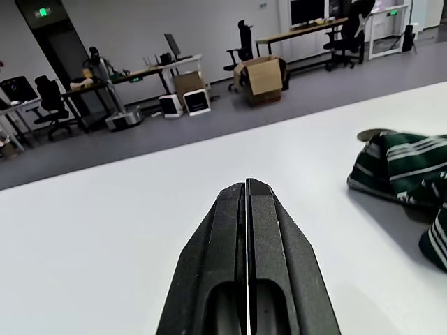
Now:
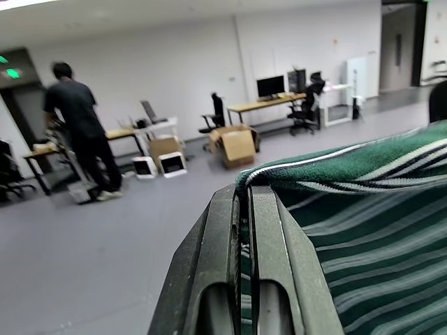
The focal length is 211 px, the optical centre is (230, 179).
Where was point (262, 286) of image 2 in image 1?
on the gripper
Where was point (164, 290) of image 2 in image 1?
on the gripper
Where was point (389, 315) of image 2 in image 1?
out of view
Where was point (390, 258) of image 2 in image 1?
out of view
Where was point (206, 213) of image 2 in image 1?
on the gripper
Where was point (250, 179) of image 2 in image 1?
moved
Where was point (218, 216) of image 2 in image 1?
on the gripper
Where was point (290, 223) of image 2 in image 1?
on the gripper
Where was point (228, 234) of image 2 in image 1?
on the gripper
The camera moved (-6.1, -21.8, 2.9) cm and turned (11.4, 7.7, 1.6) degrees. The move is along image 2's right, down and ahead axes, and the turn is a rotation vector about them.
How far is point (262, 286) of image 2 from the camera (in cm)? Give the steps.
Match in image 1: it moves with the camera, so can't triangulate
Depth by eye: about 5.5 cm
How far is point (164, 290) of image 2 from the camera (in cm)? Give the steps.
Match in image 1: it moves with the camera, so can't triangulate
Depth by eye: about 5.6 cm
